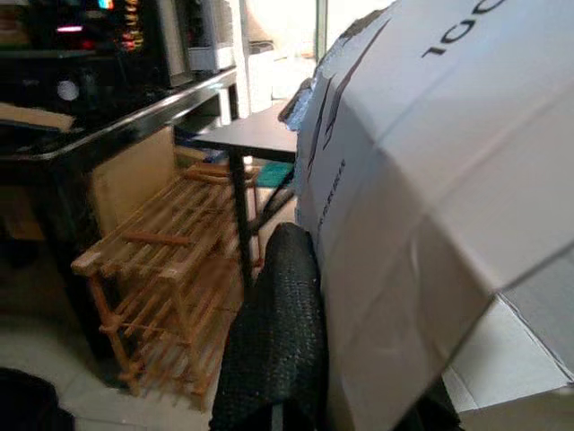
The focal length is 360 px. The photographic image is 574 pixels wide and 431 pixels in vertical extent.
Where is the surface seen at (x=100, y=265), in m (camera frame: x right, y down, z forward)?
(-0.394, 0.114, 0.773)

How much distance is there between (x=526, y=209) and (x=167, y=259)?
77.1cm

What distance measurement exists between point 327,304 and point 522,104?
0.142 feet

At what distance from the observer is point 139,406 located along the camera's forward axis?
908mm

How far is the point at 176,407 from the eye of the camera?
0.90 m

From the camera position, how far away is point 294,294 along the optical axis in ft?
0.21

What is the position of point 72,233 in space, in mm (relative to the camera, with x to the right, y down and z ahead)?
(-454, 47, 769)

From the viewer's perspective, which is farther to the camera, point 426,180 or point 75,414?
point 75,414

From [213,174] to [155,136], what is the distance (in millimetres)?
202

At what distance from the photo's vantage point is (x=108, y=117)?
2.869 ft

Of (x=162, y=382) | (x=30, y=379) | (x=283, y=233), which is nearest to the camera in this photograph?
(x=283, y=233)

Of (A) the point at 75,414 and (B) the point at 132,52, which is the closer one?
(A) the point at 75,414

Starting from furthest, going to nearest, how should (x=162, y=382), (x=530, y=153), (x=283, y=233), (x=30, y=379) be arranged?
1. (x=162, y=382)
2. (x=30, y=379)
3. (x=283, y=233)
4. (x=530, y=153)

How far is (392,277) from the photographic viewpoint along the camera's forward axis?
60 millimetres

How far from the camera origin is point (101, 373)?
0.99 meters

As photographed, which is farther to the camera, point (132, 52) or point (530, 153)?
point (132, 52)

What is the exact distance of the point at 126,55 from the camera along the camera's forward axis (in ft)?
3.54

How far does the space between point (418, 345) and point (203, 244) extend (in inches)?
30.52

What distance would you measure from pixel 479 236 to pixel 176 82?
48.16 inches

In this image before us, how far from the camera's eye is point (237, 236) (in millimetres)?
791

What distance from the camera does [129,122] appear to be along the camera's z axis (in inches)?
35.16

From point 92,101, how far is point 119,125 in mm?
129

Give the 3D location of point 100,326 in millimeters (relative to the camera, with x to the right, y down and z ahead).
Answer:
(-436, 268, 850)
